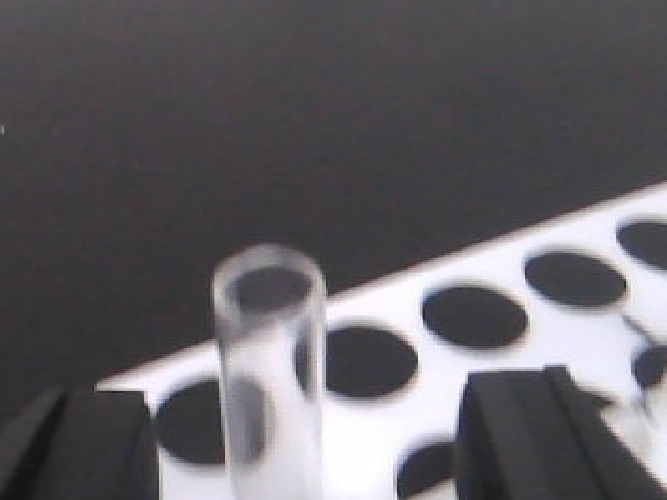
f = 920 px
**Question:** Give me the depth of the surface at x=44, y=356.
**Answer:** Roughly 31.6 cm.

**Question:** Determine the distance from the surface at x=308, y=60 to the surface at x=660, y=107.
**Answer:** Roughly 18.2 cm.

**Question:** What distance separates the surface at x=192, y=122 from the camera?
**Answer:** Roughly 44.2 cm.

**Question:** Compute the depth of the surface at x=347, y=250 in camera coordinates.
**Answer:** Roughly 36.9 cm.

**Question:** The surface at x=308, y=60 is it farther from camera than the surface at x=358, y=326? Return a boolean.
**Answer:** True

**Question:** Let me know the depth of the surface at x=613, y=25.
**Answer:** Roughly 54.4 cm.

